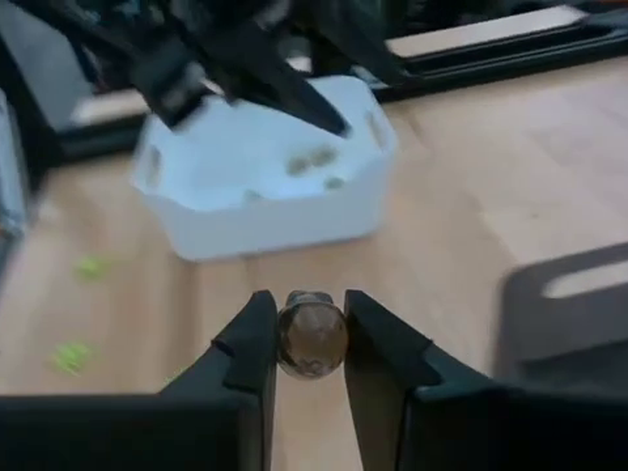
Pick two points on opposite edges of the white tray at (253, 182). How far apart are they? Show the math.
Physical size ≈ 18.7 cm
Opposite edges: (138, 189), (397, 148)
Apparent size = √((397 - 138)² + (189 - 148)²) = 262 px
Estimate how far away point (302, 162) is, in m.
0.428
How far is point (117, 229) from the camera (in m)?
0.412
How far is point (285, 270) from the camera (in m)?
0.339
